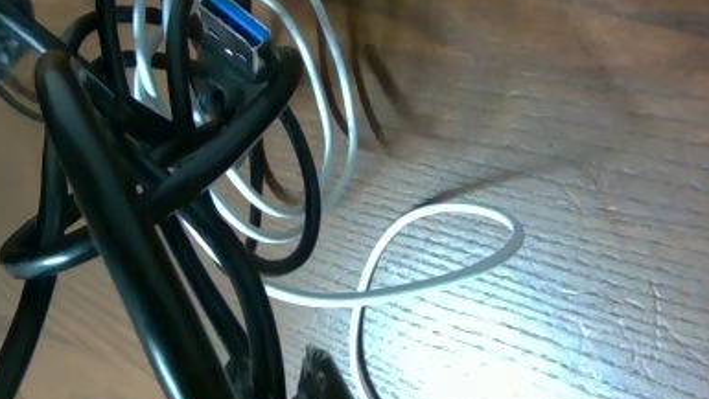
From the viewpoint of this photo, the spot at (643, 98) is 6.9 inches away.
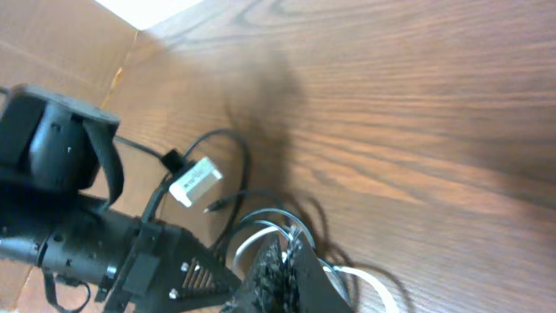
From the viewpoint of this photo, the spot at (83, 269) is 8.0 inches away.
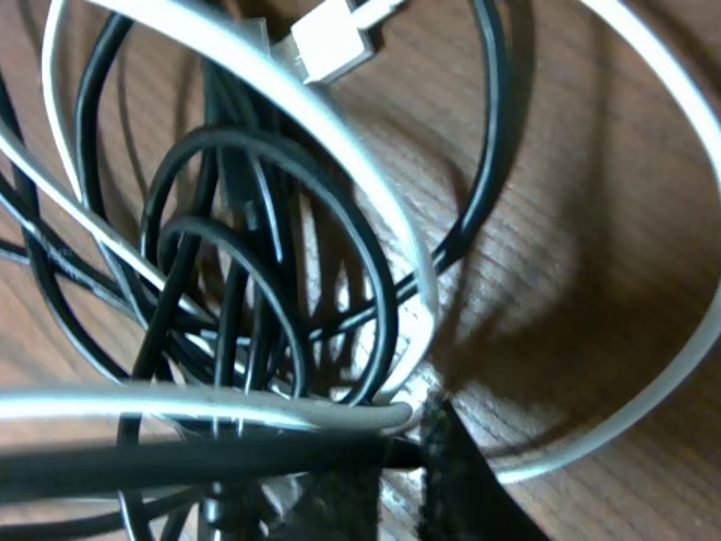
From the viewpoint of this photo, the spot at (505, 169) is 3.8 inches away.
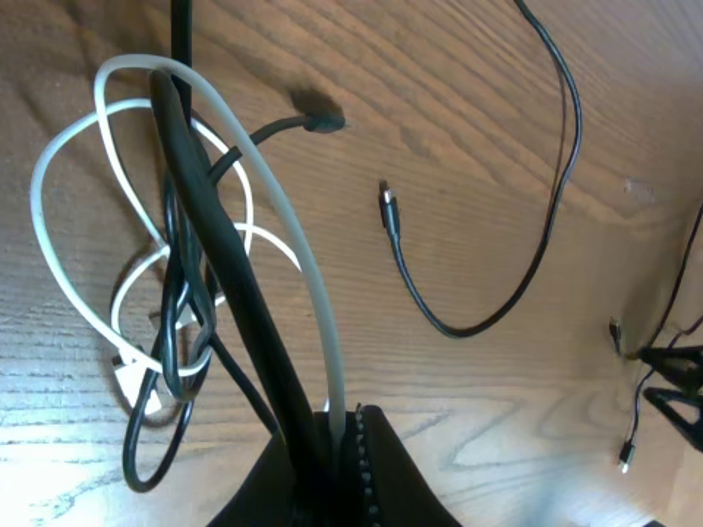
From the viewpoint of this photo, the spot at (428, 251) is 12.6 inches away.
